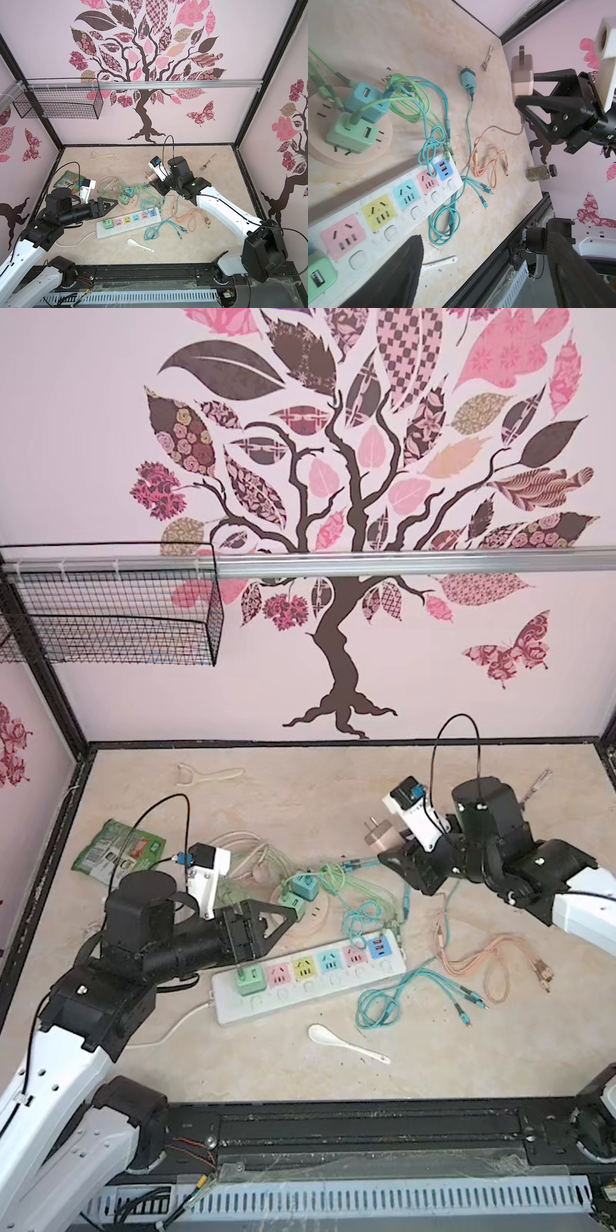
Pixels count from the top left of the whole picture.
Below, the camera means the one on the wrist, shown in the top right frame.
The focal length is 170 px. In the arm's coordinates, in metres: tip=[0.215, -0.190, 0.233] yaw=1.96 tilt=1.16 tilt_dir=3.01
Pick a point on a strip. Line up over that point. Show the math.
Strip: pixel (315, 234)
Spot straight below the gripper: (360, 242)
Gap right in the picture: about -0.044 m
Gap up in the picture: about 0.008 m
Picture right, in the arm's axes = (cos(yaw), sin(yaw)) = (cos(1.96), sin(1.96)) = (-0.379, 0.925)
Picture up, in the arm's axes = (-sin(yaw), cos(yaw)) = (-0.925, -0.379)
Move = gap right * picture right + gap up * picture up = -0.044 * (-0.379, 0.925) + 0.008 * (-0.925, -0.379) = (0.009, -0.044) m
New position = tip + move = (0.215, -0.190) + (0.009, -0.044) = (0.224, -0.234) m
Length of the move = sqrt(0.009^2 + (-0.044)^2) = 0.045 m
Lined up before moving (within 0.02 m)? 0.045 >= 0.02, so no
